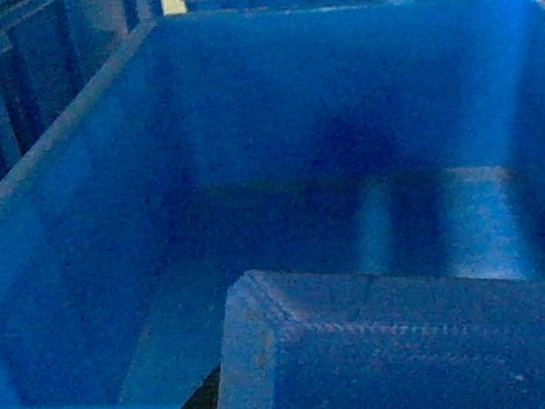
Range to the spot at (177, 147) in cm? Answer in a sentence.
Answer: The spot at (177, 147) lies at roughly 55.9 cm from the camera.
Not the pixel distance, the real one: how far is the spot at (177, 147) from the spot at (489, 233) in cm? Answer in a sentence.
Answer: The distance of the spot at (177, 147) from the spot at (489, 233) is about 26.2 cm.
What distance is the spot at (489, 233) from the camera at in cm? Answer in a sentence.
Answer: Measured from the camera, the spot at (489, 233) is 50.4 cm away.
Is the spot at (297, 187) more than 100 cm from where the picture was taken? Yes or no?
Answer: no
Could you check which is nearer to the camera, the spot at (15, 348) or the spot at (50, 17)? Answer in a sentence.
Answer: Of the spot at (50, 17) and the spot at (15, 348), the one nearer the lens is the spot at (15, 348).
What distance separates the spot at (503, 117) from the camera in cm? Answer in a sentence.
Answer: The camera depth at the spot at (503, 117) is 55.2 cm.
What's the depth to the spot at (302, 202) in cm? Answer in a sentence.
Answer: The spot at (302, 202) is at a depth of 57.6 cm.
